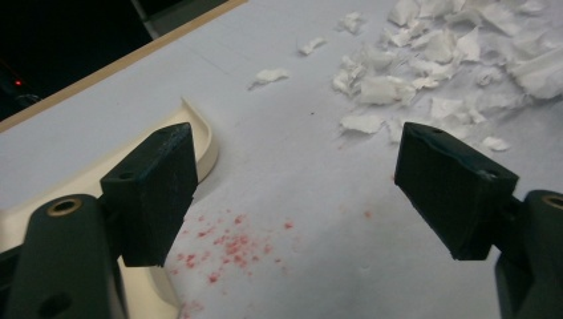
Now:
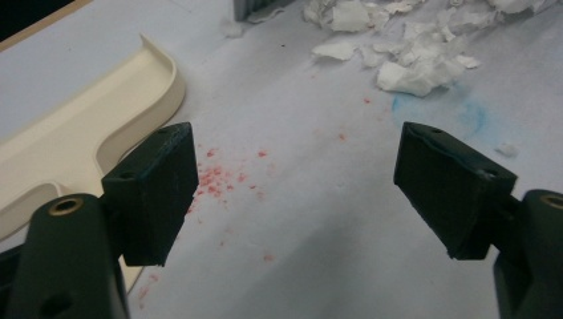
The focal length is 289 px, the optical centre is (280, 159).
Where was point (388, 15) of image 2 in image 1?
[415, 90]
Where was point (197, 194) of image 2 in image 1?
[223, 262]
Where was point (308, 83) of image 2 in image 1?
[335, 154]
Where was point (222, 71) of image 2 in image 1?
[253, 135]
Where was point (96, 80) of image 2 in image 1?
[138, 135]
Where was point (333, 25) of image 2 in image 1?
[361, 98]
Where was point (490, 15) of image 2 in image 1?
[518, 97]
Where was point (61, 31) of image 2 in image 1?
[112, 85]
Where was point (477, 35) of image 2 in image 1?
[505, 115]
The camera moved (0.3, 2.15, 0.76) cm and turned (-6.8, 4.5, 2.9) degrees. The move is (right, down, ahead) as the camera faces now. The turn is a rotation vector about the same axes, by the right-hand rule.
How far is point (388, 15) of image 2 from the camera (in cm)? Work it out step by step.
Match in image 1: (415, 90)
Lens distortion: small
Without the rotation = (415, 90) rotated by (6.8, -4.5, -2.9) degrees = (388, 49)
Shift in y = 49 − 15 = 34 px
Pixels from centre = 49 − 159 = -110 px
Depth = (focal length × move down − pixels from centre × move ahead) / shift = (289 × 2.15 − (-110) × 0.76) / 34 = (621.35 − (-83.6)) / 34 = 704.95 / 34 = 20.7 cm
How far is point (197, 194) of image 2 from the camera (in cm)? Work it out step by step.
Match in image 1: (223, 262)
Lens distortion: small
Without the rotation = (223, 262) rotated by (6.8, -4.5, -2.9) degrees = (206, 229)
Shift in y = 229 − 194 = 35 px
Pixels from centre = 229 − 159 = 70 px
Depth = (focal length × move down − pixels from centre × move ahead) / shift = (289 × 2.15 − 70 × 0.76) / 35 = (621.35 − 53.2) / 35 = 568.15 / 35 = 16.2 cm
